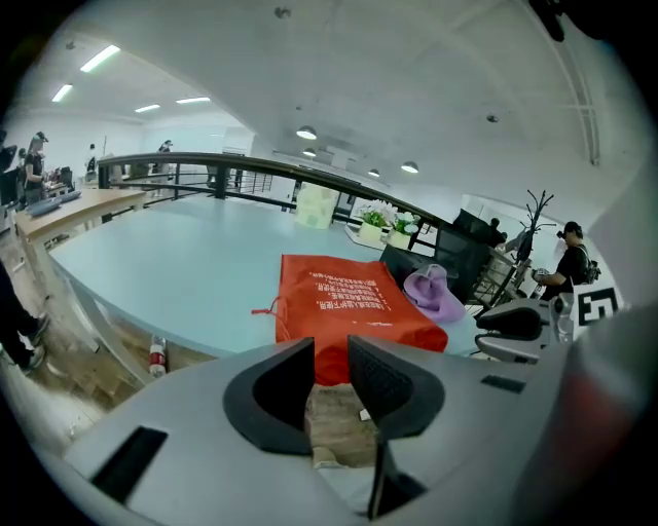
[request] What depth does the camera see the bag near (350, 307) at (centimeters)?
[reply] 24 centimeters
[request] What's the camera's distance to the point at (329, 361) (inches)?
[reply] 6 inches
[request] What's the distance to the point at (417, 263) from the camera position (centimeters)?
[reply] 39 centimeters
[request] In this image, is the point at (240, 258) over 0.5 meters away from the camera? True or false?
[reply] false
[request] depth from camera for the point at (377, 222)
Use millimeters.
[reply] 653 millimeters
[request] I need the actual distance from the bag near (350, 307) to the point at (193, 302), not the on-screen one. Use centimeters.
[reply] 23 centimeters
